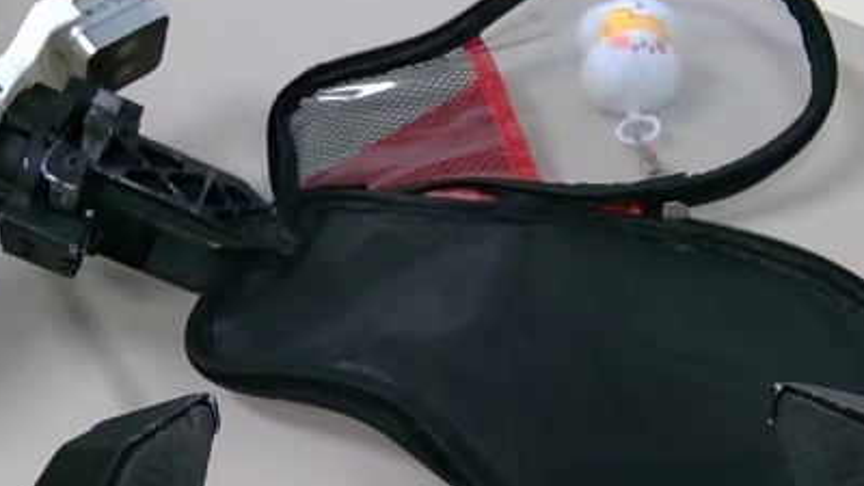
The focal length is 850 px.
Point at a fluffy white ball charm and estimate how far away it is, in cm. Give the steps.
Position in the image: (633, 68)
Opposite edges: (581, 76), (680, 66)
Apparent size = √((680 − 581)² + (76 − 66)²) = 100 px
True size ≈ 4.9 cm
Distance from the camera = focal length × true size ÷ apparent size = 850 × 4.9 ÷ 100 = 41.6 cm
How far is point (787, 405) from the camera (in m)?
0.10
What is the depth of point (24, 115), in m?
0.31
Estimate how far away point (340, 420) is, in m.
0.31
